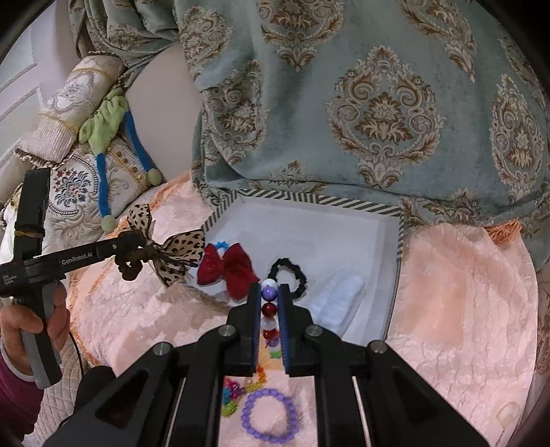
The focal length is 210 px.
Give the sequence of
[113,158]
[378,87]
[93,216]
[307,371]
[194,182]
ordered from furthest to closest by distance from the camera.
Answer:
[113,158]
[93,216]
[194,182]
[378,87]
[307,371]

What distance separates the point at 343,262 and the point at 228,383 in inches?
8.84

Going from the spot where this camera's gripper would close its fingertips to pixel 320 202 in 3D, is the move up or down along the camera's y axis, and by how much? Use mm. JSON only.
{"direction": "up", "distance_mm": 94}

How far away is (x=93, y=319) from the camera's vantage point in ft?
1.022

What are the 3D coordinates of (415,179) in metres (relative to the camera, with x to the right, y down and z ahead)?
(0.254, -0.094, 0.284)

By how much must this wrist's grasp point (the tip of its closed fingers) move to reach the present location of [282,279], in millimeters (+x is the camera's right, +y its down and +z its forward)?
(23, 27, 168)

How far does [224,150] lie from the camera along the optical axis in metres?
0.444

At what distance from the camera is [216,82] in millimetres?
353

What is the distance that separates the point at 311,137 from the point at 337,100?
8.9 centimetres

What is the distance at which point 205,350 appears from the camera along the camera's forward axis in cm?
6.6

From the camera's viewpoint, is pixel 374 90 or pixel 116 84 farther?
pixel 116 84

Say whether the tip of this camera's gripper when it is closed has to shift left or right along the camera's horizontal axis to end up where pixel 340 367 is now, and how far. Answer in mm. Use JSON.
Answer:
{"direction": "right", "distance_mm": 24}

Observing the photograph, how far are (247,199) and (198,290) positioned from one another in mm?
225

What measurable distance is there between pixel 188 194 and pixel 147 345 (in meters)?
0.419

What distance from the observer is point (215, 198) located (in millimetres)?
498

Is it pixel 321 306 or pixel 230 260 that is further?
pixel 230 260

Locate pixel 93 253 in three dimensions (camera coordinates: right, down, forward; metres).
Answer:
(-0.154, 0.017, 0.142)

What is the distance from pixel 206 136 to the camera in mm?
454

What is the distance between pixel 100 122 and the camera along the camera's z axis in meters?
0.588

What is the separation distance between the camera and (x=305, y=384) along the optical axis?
0.188 meters

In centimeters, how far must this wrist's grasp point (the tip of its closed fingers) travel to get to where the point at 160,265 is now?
16.3

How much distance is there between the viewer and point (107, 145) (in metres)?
0.639

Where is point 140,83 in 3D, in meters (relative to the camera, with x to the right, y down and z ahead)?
(-0.491, -0.593, 0.556)

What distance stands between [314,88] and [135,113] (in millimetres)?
749

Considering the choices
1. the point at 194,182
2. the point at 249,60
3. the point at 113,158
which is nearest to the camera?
the point at 249,60

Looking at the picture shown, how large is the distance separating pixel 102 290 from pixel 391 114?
2.252 feet

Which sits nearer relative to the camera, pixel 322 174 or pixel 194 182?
pixel 322 174
